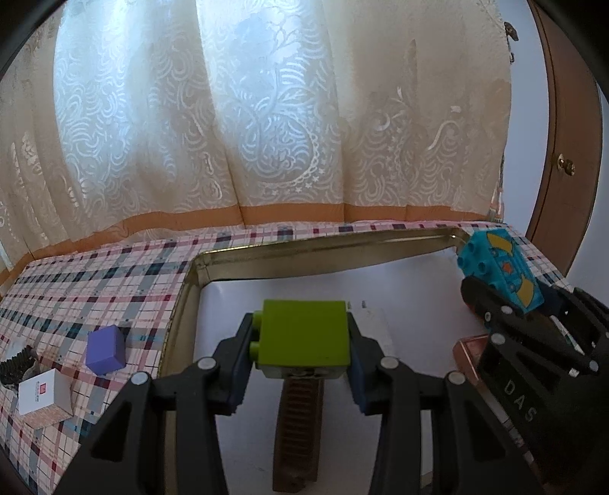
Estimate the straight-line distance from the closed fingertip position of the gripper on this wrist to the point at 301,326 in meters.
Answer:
0.035

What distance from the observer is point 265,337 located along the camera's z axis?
0.094 m

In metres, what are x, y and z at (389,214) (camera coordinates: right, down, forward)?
(0.142, -0.072, 0.337)

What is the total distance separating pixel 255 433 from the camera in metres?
0.112

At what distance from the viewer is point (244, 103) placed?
226mm

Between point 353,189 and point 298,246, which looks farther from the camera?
point 353,189

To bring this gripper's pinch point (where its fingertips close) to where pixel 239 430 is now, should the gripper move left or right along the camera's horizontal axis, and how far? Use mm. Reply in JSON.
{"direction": "left", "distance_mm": 36}

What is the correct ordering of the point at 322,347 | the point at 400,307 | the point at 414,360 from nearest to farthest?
the point at 322,347 < the point at 414,360 < the point at 400,307

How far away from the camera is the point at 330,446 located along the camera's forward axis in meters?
0.104

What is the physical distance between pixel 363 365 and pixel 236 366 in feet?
0.151

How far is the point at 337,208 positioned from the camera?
1.073ft

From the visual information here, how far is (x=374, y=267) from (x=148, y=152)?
0.333 meters

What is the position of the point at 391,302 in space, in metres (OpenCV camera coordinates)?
(0.085, 0.038, 0.197)

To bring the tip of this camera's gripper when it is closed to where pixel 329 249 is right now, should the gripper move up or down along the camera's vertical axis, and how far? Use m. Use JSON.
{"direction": "up", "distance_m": 0.046}

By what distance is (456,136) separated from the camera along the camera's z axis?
246mm

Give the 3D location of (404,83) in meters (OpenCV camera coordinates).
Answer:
(0.135, -0.225, 0.209)

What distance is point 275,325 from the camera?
97mm

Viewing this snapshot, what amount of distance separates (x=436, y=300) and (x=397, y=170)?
0.629 ft

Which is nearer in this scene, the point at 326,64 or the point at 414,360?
the point at 414,360

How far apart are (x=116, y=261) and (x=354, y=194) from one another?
1.227 ft

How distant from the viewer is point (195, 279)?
0.605 feet

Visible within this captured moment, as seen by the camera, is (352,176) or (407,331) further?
(352,176)

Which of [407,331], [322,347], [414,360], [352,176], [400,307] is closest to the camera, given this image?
[322,347]

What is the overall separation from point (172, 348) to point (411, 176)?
34.9 cm

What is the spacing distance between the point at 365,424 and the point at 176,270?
0.832 ft

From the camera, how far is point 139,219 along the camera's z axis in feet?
1.058

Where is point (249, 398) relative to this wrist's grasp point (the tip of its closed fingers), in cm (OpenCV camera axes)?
(-3.2, 5.6, 0.2)
